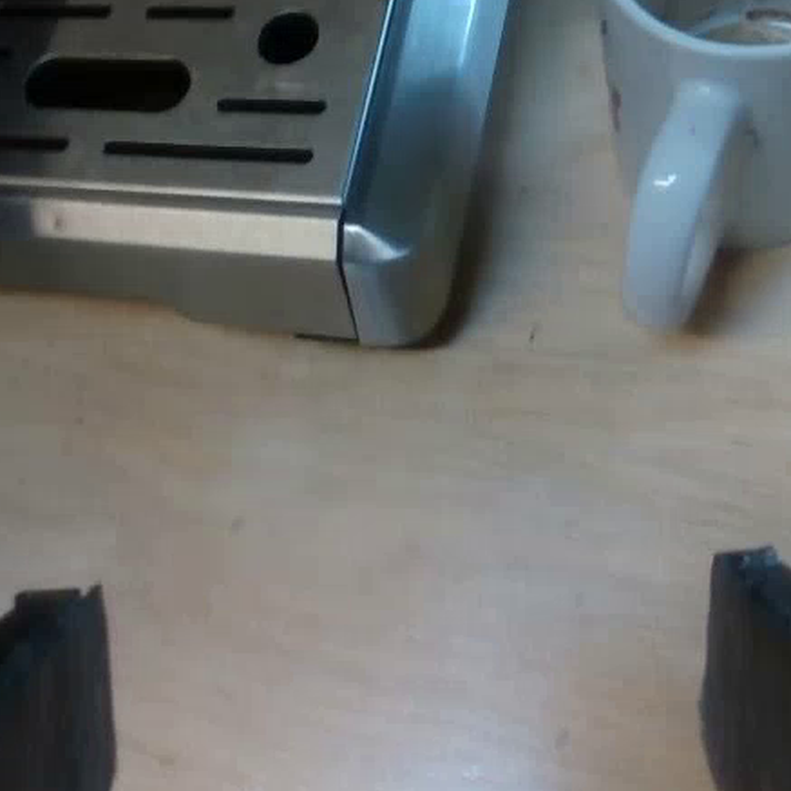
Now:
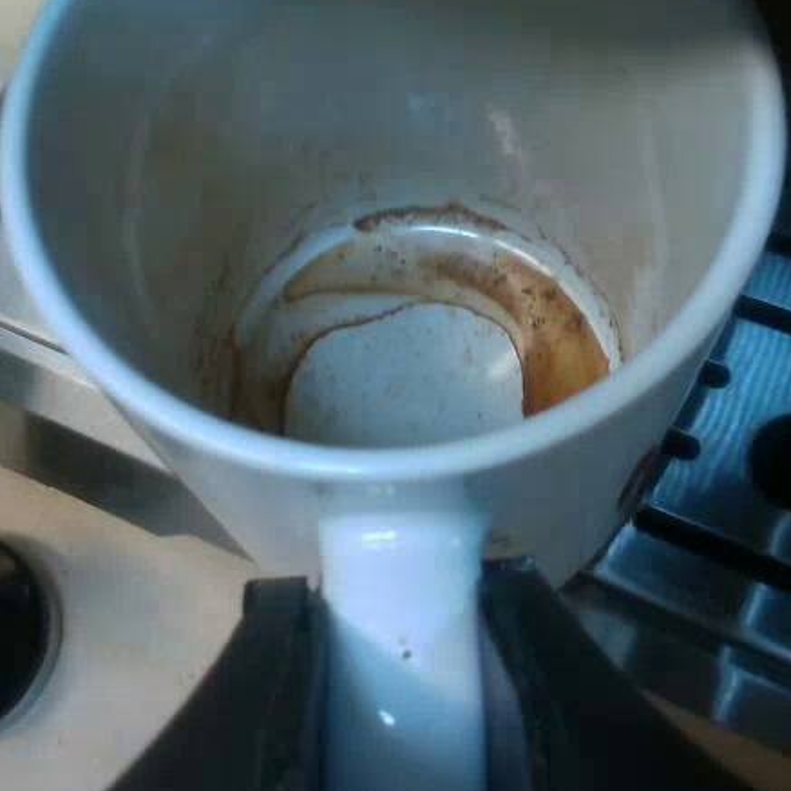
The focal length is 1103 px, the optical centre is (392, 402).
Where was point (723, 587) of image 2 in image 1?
[13, 161]
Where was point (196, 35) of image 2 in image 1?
out of view
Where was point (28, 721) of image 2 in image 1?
out of view
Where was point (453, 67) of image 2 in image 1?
out of view
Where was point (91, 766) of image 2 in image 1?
out of view
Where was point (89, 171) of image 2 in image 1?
out of view
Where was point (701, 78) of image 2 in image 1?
out of view
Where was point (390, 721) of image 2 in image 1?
out of view
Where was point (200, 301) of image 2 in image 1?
out of view
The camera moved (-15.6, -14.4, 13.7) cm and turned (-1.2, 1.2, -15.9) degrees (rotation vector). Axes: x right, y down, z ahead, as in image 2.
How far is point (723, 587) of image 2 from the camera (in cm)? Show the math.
Match in image 1: (13, 161)
Lens distortion: small
Without the rotation = (13, 161) rotated by (1.2, -1.2, 15.9) degrees = (70, 36)
Shift in x = 70 − 723 = -653 px
Pixels from centre = 70 − 392 = -322 px
Depth = (focal length × move right − pixels from centre × move ahead) / shift = (1103 × (-15.6) − (-322) × 13.7) / (-653) = (-17206.8 − (-4411.4)) / (-653) = -12795.4 / (-653) = 19.6 cm
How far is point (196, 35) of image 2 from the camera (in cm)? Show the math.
Match in image 1: out of view, so can't triangulate
Depth ≈ 14.2 cm
